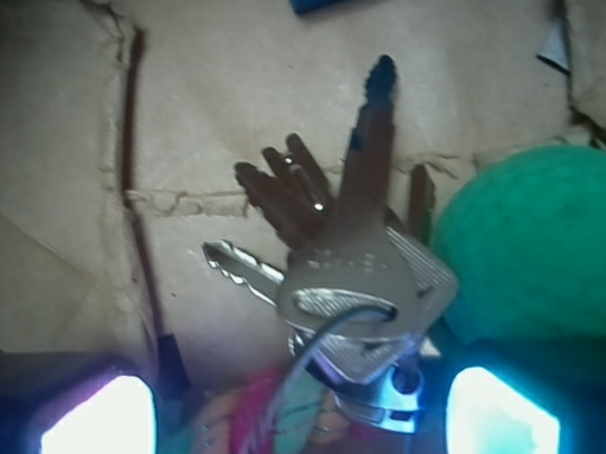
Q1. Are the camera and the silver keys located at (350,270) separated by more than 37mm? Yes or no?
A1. yes

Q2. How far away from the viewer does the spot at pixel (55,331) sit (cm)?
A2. I'd say 8cm.

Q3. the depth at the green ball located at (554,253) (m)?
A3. 0.06m, roughly.

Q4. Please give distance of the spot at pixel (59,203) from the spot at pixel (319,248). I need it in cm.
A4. About 6cm.

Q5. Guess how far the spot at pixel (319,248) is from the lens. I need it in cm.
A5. About 7cm.

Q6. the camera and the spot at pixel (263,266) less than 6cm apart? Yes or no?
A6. no

